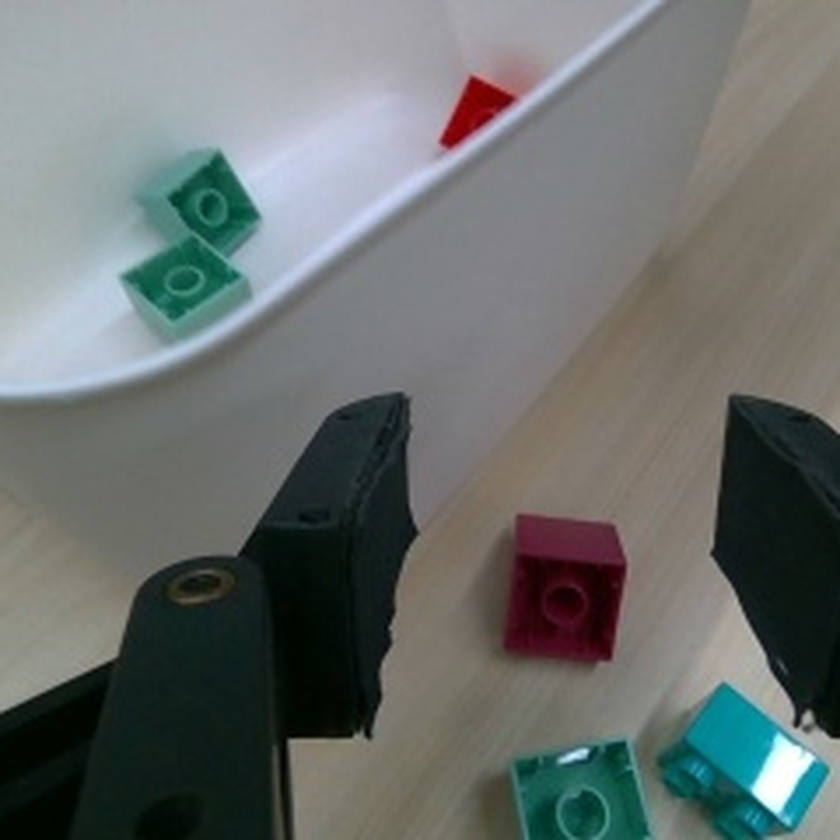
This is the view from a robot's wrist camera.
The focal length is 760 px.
What's the minimum gripper opening that fits around the red two-stud brick at <568, 582>? I need it in centimeters.
Answer:
3.2
Work out how far the red two-stud brick at <568, 582> is from the camera's viewpoint. I need it in centimeters.
Answer:
21.4
